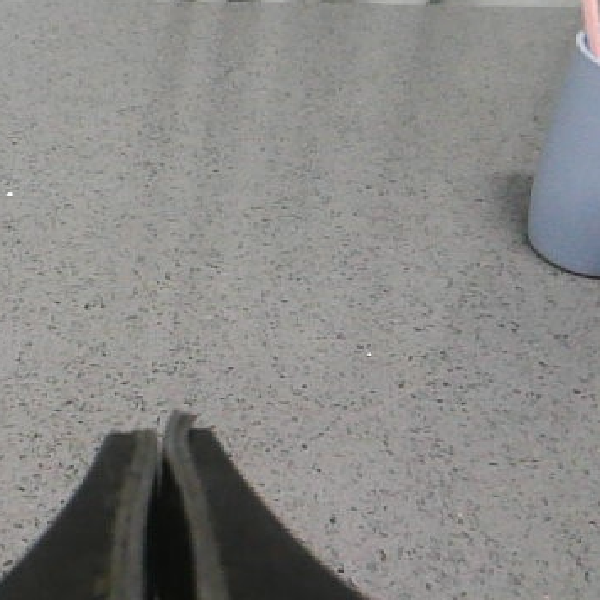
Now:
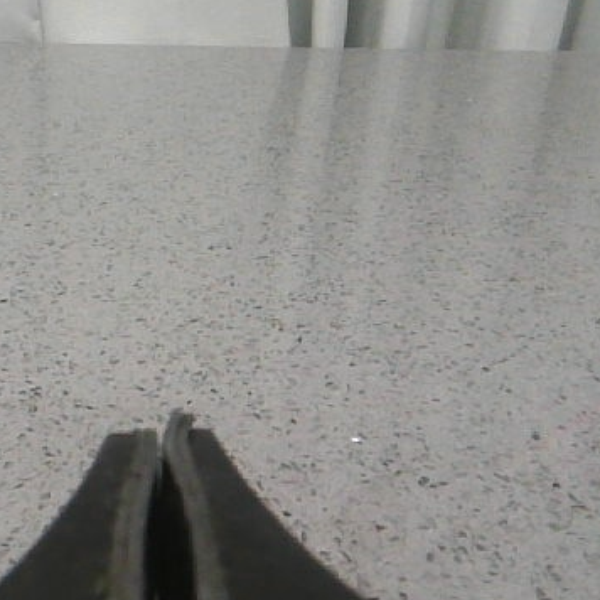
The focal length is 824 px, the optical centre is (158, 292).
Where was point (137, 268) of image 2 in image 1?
[20, 335]
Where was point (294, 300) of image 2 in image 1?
[156, 370]
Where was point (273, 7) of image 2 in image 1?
out of view
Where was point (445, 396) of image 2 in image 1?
[269, 478]
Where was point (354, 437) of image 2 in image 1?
hidden
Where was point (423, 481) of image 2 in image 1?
hidden
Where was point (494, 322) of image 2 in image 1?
[318, 389]
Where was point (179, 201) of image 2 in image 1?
[59, 241]
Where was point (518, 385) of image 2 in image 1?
[327, 461]
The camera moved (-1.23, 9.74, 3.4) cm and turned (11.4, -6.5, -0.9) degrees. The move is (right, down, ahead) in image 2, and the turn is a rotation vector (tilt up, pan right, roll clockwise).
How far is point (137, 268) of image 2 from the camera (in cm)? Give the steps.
In image 1: (20, 335)
Lens distortion: small
Corrected for the turn = (20, 335) rotated by (-11.4, 6.5, 0.9) degrees = (110, 500)
Disparity in y = 500 - 268 = 232 px
Pixels from centre = 500 - 292 = 208 px
Depth = (focal length * move down - pixels from centre * move ahead) / disparity = (824 * 9.74 - 208 * 3.4) / 232 = (8025.76 - 707.2) / 232 = 7318.56 / 232 = 31.5 cm
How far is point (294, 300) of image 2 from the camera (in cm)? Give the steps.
In image 1: (156, 370)
Lens distortion: small
Corrected for the turn = (156, 370) rotated by (-11.4, 6.5, 0.9) degrees = (249, 543)
Disparity in y = 543 - 300 = 243 px
Pixels from centre = 543 - 292 = 251 px
Depth = (focal length * move down - pixels from centre * move ahead) / disparity = (824 * 9.74 - 251 * 3.4) / 243 = (8025.76 - 853.4) / 243 = 7172.36 / 243 = 29.5 cm
